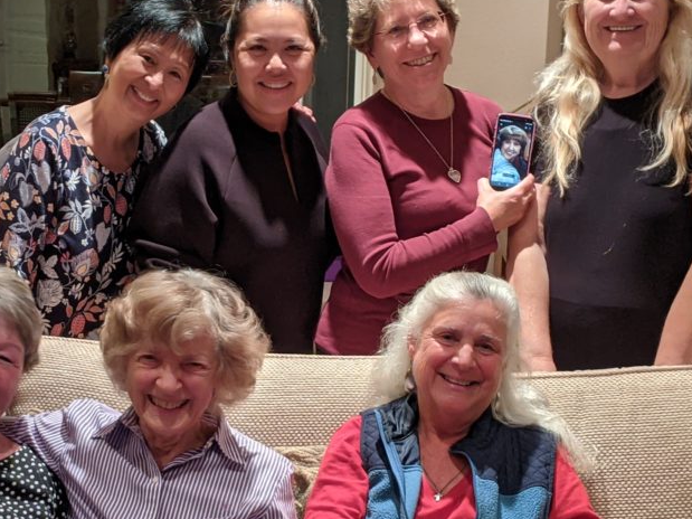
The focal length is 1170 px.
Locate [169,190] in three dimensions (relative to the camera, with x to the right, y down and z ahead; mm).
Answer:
(-338, -132, 2227)

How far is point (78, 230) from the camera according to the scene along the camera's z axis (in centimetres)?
225

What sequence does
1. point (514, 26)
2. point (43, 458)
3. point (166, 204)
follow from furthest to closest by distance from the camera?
point (514, 26) → point (166, 204) → point (43, 458)

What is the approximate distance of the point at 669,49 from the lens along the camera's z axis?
2.25 metres

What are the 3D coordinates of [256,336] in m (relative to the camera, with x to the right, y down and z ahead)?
(-0.14, 0.12, 1.78)

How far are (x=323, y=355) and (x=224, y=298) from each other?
1.67 ft

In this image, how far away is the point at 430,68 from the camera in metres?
2.32

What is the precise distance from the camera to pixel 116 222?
231 centimetres

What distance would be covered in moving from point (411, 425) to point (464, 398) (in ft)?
0.35

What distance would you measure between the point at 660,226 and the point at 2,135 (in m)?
4.02

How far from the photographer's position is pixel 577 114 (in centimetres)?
228

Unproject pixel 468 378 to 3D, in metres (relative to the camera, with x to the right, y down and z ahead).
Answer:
(0.19, 0.18, 1.80)

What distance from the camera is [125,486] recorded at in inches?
67.9

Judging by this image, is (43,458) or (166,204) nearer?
(43,458)

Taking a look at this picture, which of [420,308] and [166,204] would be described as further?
[166,204]

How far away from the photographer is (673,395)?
6.72ft

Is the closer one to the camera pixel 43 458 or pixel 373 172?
pixel 43 458

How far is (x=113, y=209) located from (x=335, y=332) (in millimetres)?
512

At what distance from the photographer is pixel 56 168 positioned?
7.35 feet

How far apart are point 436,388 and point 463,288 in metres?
0.16

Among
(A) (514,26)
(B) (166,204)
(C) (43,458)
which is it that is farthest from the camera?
(A) (514,26)

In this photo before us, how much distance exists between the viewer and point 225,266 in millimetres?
2248

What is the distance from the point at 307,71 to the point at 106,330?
0.77 m
